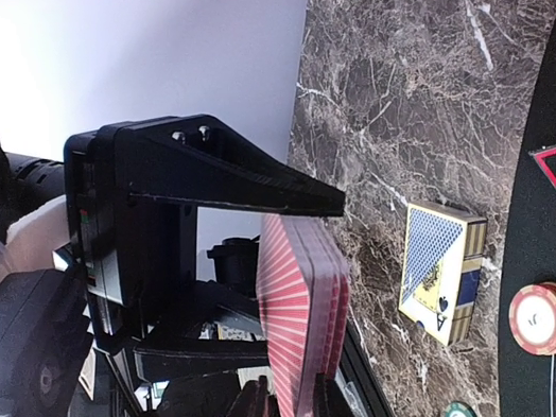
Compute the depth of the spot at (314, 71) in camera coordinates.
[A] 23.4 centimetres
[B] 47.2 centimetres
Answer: [B]
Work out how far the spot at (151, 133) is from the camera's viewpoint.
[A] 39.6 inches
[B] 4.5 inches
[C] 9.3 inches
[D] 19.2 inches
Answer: [B]
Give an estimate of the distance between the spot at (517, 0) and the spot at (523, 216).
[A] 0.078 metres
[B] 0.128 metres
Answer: [B]
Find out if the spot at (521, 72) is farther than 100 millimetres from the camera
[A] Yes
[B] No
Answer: [A]
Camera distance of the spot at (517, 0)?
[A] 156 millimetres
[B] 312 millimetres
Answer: [A]
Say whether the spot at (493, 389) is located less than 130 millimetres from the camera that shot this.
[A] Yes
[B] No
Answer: [B]
